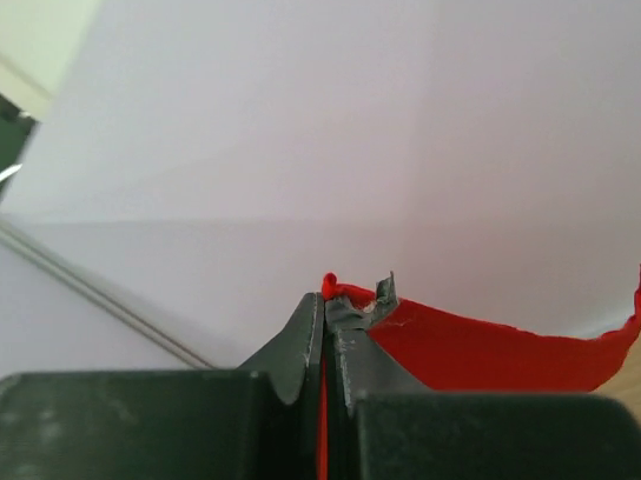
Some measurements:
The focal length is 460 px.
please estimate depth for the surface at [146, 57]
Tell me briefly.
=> The z-distance from the camera to the surface at [146, 57] is 67.9 centimeters.
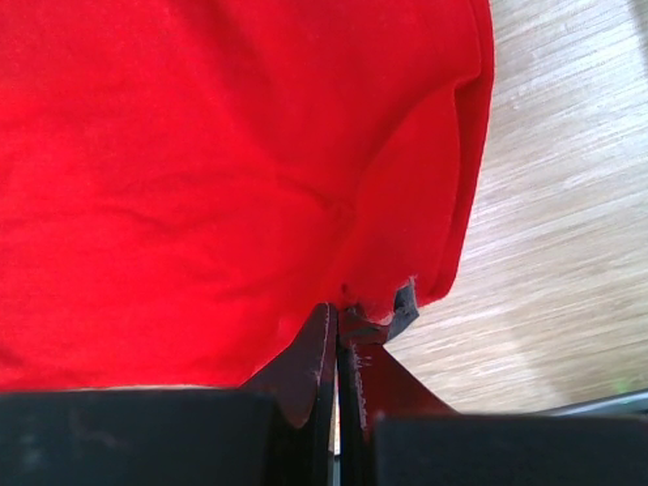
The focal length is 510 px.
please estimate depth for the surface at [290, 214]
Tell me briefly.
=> The z-distance from the camera to the surface at [290, 214] is 25.3 centimeters.
